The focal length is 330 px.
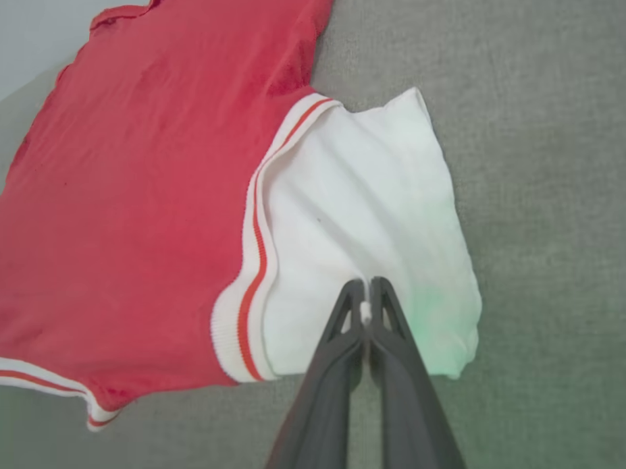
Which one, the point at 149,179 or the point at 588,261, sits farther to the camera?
the point at 149,179

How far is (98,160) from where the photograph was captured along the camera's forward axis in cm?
27.4

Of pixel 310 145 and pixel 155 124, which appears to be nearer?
pixel 310 145

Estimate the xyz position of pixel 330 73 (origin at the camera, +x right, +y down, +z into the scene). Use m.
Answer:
(0.011, -0.103, 0.212)

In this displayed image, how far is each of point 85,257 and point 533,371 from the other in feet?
0.91

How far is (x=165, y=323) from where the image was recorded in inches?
7.64

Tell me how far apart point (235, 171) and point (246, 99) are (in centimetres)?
5.0

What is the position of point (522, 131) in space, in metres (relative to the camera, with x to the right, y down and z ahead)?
(0.099, -0.049, 0.146)

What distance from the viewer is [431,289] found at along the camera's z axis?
123 millimetres

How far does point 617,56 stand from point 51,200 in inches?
15.25

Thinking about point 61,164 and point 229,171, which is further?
point 61,164

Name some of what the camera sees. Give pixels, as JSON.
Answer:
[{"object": "faint green glow", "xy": [433, 312]}]

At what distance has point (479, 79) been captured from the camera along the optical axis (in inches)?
6.44

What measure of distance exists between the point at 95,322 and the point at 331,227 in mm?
178

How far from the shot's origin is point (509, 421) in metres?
0.13

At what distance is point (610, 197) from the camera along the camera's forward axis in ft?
0.40

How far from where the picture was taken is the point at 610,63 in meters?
0.14

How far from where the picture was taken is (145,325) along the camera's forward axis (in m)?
0.20
